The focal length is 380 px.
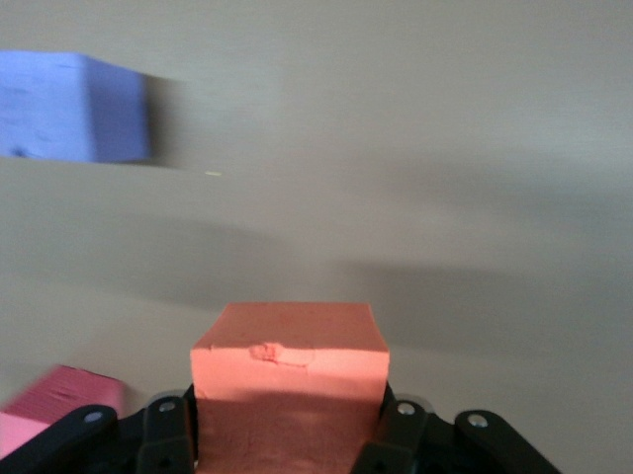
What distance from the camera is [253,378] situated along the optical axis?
0.116 meters

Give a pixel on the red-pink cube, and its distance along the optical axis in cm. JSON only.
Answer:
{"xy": [54, 405], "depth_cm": 29.8}

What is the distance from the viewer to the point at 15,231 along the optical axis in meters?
0.308

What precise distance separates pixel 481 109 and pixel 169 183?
0.727ft

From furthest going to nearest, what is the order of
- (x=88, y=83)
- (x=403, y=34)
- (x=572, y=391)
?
(x=572, y=391) > (x=403, y=34) > (x=88, y=83)

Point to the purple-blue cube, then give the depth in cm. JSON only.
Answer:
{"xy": [75, 106], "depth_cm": 21.4}

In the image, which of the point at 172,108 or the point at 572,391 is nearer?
the point at 172,108

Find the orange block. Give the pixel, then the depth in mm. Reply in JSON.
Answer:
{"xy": [289, 370], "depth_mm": 115}

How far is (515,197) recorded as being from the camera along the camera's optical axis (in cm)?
25.7

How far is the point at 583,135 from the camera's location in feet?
0.793

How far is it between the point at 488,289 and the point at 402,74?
161 millimetres

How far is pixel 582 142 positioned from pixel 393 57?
5.22 inches

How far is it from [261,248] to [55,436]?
19.5 cm

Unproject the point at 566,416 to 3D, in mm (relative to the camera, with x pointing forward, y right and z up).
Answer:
(294, 191, -136)

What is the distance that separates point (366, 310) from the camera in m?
0.151

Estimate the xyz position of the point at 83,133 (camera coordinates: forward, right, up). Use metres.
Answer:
(0.217, -0.135, 0.062)

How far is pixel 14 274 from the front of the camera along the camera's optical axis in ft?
1.045

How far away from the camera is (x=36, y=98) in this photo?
216 mm

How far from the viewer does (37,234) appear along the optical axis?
0.306 m

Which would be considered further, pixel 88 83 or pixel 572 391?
pixel 572 391
